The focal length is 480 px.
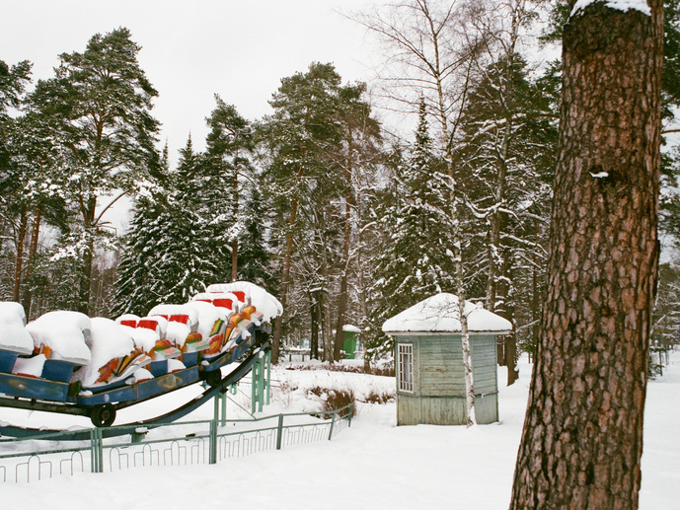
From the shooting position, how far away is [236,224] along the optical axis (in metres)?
27.3

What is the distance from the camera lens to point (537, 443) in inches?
108

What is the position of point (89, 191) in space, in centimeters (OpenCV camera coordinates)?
(-1022, -258, 1960)

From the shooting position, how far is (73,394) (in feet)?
23.7

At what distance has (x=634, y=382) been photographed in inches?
102

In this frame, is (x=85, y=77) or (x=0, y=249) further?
(x=0, y=249)

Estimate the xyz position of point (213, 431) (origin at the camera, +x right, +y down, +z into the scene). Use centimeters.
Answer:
(-199, 279, 757)

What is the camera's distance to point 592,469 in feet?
8.30

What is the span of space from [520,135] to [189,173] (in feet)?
66.9

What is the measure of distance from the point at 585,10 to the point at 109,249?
2002 centimetres

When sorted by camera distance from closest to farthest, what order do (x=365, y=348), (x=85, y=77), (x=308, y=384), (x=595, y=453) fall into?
(x=595, y=453) < (x=308, y=384) < (x=85, y=77) < (x=365, y=348)

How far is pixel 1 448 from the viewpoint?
7.15 meters

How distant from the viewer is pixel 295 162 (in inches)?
991

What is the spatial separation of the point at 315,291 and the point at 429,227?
37.9 feet

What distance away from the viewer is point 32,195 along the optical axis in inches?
740

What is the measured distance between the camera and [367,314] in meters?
24.9

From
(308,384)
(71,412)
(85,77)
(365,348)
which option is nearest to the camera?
(71,412)

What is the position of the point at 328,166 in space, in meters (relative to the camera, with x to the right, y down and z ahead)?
(-0.62, -4.70, 25.27)

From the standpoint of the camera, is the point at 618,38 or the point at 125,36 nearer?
the point at 618,38

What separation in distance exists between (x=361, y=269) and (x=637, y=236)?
72.6 ft

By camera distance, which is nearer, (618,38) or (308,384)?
(618,38)

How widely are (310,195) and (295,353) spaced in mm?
23750

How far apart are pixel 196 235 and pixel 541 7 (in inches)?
815
